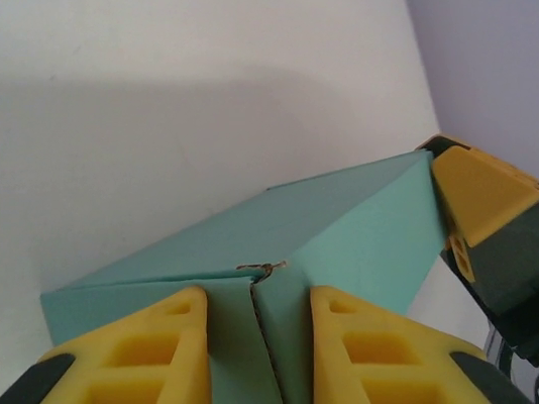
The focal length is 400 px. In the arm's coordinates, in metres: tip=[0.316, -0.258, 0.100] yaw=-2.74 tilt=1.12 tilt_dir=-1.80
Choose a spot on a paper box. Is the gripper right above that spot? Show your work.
Paper box: at (358, 229)
Spot straight below the gripper: (265, 308)
Gap right in the image ≈ 0.027 m
Gap up in the image ≈ 0.020 m
Image right, in the arm's axes = (cos(yaw), sin(yaw)) = (cos(-2.74), sin(-2.74)) = (-0.920, -0.391)
Image up, in the arm's axes = (-sin(yaw), cos(yaw)) = (0.391, -0.920)
Move = gap right · image right + gap up · image up = 0.027 · (-0.920, -0.391) + 0.020 · (0.391, -0.920) = (-0.017, -0.029) m
New position = tip + move = (0.316, -0.258) + (-0.017, -0.029) = (0.299, -0.287) m
Distance to move = √((-0.017)² + (-0.029)²) = 0.034 m
Lined up (within 0.02 m)? 0.034 ≥ 0.02, so no
